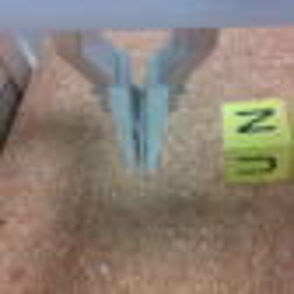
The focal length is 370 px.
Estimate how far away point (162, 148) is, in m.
0.251
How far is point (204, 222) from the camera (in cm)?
21.1
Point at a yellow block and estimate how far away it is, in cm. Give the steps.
Location: (257, 134)
Edge pixels: (254, 104), (260, 181)
Span in pixels = sqrt((260 - 254)^2 + (181 - 104)^2) = 77 px
Real span: about 4.4 cm
Distance from the camera = focal length * real span / span in pixels = 370 * 4.4 / 77 = 21.1 cm
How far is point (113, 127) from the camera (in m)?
0.273
